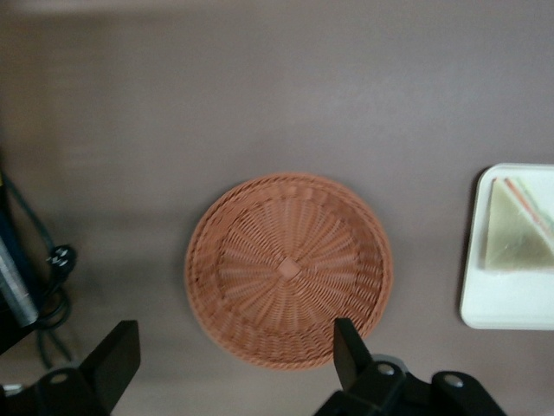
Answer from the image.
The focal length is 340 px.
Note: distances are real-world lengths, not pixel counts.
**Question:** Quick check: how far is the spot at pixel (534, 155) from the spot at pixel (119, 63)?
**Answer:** The distance separating the spot at pixel (534, 155) and the spot at pixel (119, 63) is roughly 0.631 metres.

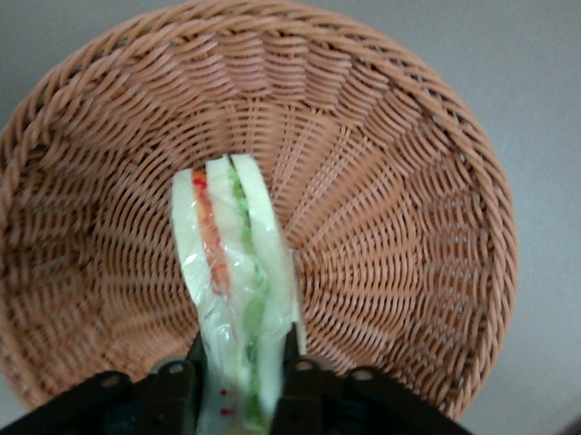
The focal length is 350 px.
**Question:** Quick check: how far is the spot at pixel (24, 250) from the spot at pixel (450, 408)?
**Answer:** The distance separating the spot at pixel (24, 250) and the spot at pixel (450, 408) is roughly 0.261 metres.

